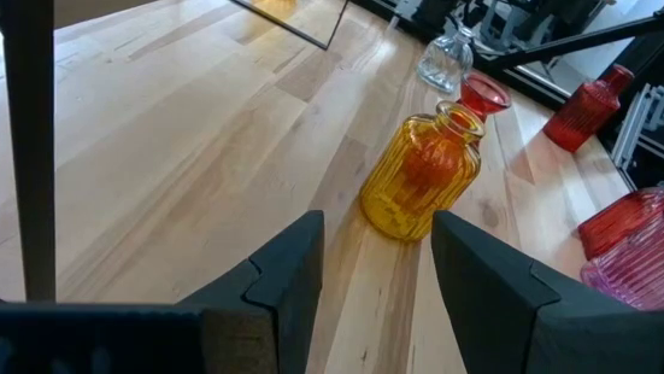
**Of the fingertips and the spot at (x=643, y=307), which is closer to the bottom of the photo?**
the spot at (x=643, y=307)

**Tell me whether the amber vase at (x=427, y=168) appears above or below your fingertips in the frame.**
above

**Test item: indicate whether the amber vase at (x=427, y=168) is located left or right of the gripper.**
right

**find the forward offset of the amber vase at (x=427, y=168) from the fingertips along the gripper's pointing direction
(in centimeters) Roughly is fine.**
14

